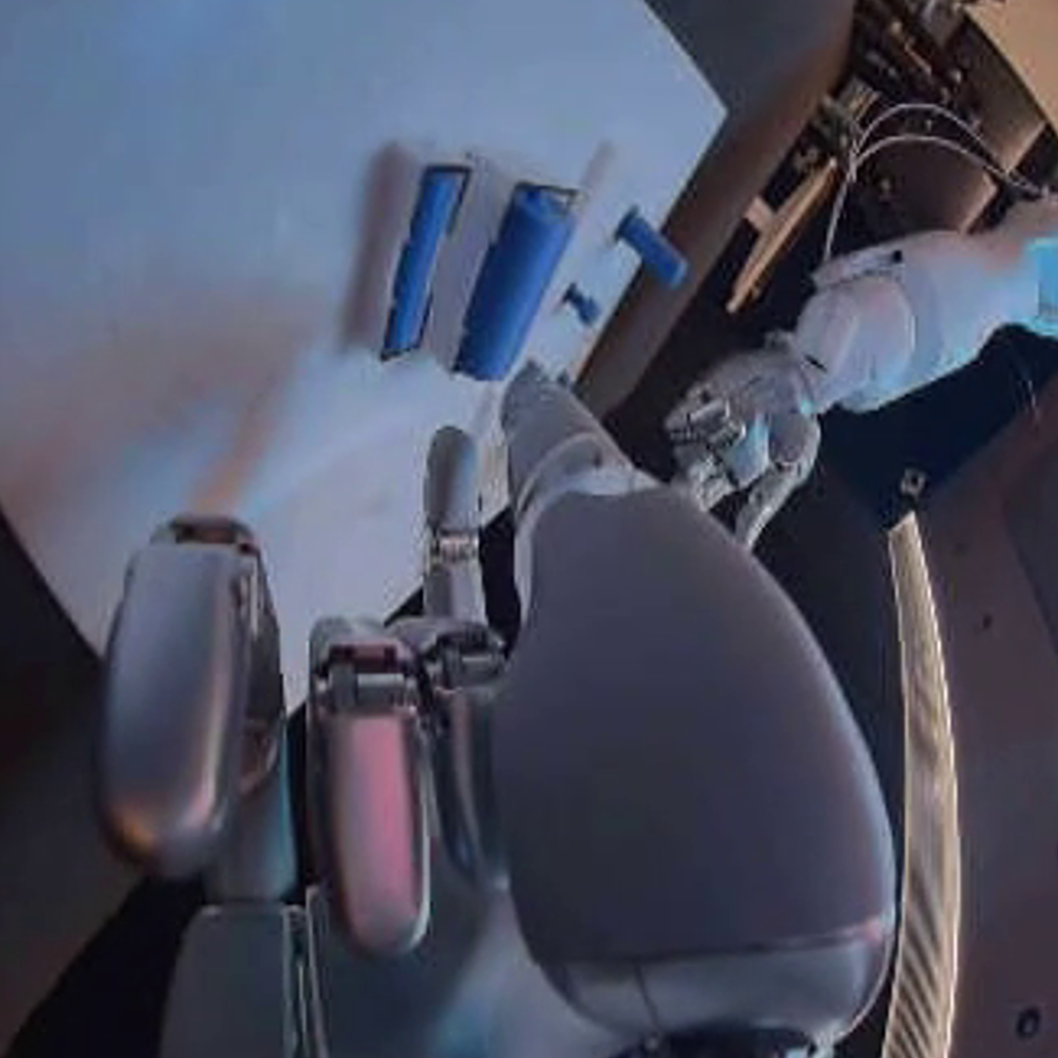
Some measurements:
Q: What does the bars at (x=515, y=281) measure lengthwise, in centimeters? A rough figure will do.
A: around 6 centimeters
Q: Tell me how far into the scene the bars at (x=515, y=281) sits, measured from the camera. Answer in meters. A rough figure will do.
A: It's 0.14 meters away.
